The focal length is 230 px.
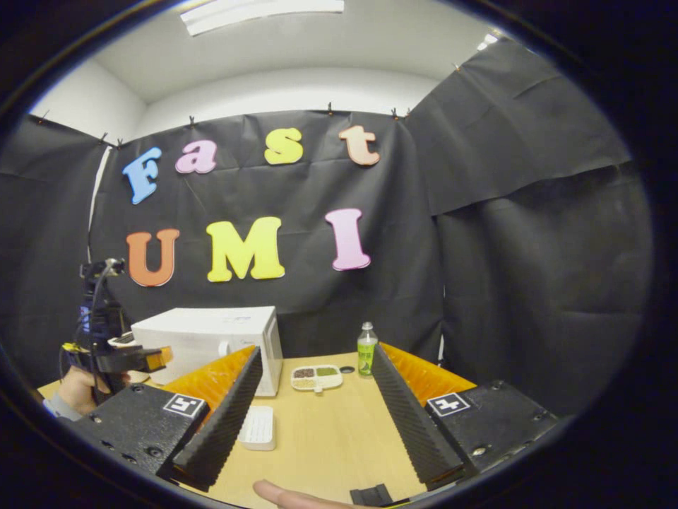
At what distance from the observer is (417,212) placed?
1.051 meters

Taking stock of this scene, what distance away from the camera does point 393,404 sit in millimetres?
95

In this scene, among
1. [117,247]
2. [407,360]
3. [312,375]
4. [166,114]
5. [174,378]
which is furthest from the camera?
[166,114]

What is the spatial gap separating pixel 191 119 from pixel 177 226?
743mm

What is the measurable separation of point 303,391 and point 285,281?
0.518 m

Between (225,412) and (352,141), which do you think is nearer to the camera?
(225,412)

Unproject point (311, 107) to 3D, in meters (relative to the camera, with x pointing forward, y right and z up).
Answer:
(1.074, -0.122, 0.997)

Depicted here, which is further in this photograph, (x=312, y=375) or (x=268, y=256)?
(x=268, y=256)

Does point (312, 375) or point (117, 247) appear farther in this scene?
point (117, 247)

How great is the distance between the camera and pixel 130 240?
0.759 m

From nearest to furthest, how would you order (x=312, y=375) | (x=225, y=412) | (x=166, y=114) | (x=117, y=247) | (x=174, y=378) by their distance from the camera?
(x=225, y=412), (x=174, y=378), (x=312, y=375), (x=117, y=247), (x=166, y=114)

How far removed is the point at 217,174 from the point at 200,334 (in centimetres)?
85.1

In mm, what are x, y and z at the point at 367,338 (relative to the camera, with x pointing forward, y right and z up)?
(608, 89, -273)

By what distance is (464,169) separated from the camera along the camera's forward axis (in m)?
0.795

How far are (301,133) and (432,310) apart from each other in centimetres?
120.6

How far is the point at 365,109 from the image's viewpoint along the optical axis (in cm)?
114.4

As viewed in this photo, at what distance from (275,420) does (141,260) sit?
986 mm

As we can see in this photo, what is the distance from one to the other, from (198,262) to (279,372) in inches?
25.07

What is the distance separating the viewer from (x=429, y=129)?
941 mm

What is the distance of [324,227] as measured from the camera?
98.1 centimetres

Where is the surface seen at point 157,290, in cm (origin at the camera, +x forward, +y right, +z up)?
(78.8, -83.5, -18.8)

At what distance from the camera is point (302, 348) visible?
2.961 feet

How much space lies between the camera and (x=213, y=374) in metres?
0.092
